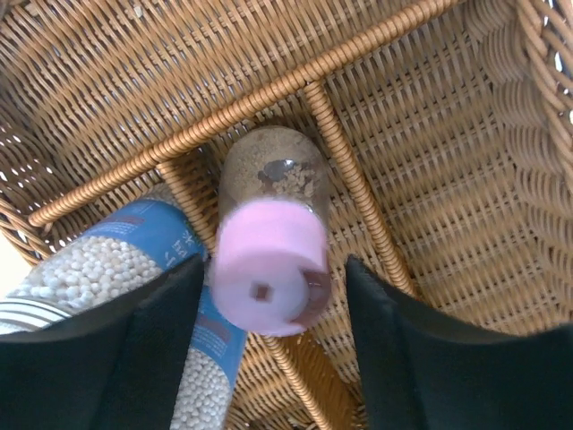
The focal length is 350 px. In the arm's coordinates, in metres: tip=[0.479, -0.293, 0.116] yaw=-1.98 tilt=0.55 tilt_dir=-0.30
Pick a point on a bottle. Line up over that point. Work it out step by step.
Bottle: pixel (269, 264)
Where the gripper would land: (272, 257)
Gap right in the picture ≈ 0.003 m
Gap up in the picture ≈ 0.011 m
Picture right, in the arm's axes = (cos(yaw), sin(yaw)) = (cos(-1.98), sin(-1.98)) = (-0.398, -0.917)
Picture up, in the arm's axes = (-sin(yaw), cos(yaw)) = (0.917, -0.398)
Move = gap right * picture right + gap up * picture up = 0.003 * (-0.398, -0.917) + 0.011 * (0.917, -0.398) = (0.009, -0.007) m
New position = tip + move = (0.479, -0.293) + (0.009, -0.007) = (0.488, -0.300) m
Distance to move = sqrt(0.009^2 + (-0.007)^2) = 0.011 m
Lined up before moving (within 0.02 m)? 0.011 < 0.02, so yes
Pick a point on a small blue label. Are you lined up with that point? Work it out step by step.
Small blue label: pixel (154, 226)
Where the gripper would land: (272, 257)
Gap right in the picture ≈ -0.060 m
Gap up in the picture ≈ 0.005 m
Picture right, in the arm's axes = (cos(yaw), sin(yaw)) = (cos(-1.98), sin(-1.98)) = (-0.398, -0.917)
Picture up, in the arm's axes = (-sin(yaw), cos(yaw)) = (0.917, -0.398)
Move = gap right * picture right + gap up * picture up = -0.060 * (-0.398, -0.917) + 0.005 * (0.917, -0.398) = (0.028, 0.053) m
New position = tip + move = (0.479, -0.293) + (0.028, 0.053) = (0.507, -0.240) m
Distance to move = sqrt(0.028^2 + 0.053^2) = 0.060 m
Lined up (within 0.02 m)? 0.060 >= 0.02, so no
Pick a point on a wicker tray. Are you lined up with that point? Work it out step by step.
Wicker tray: pixel (434, 103)
Where the gripper would land: (272, 257)
Gap right in the picture ≈ 0.086 m
Gap up in the picture ≈ 0.062 m
Picture right, in the arm's axes = (cos(yaw), sin(yaw)) = (cos(-1.98), sin(-1.98)) = (-0.398, -0.917)
Picture up, in the arm's axes = (-sin(yaw), cos(yaw)) = (0.917, -0.398)
Move = gap right * picture right + gap up * picture up = 0.086 * (-0.398, -0.917) + 0.062 * (0.917, -0.398) = (0.023, -0.104) m
New position = tip + move = (0.479, -0.293) + (0.023, -0.104) = (0.502, -0.397) m
Distance to move = sqrt(0.023^2 + (-0.104)^2) = 0.107 m
Lined up (within 0.02 m)? 0.107 >= 0.02, so no
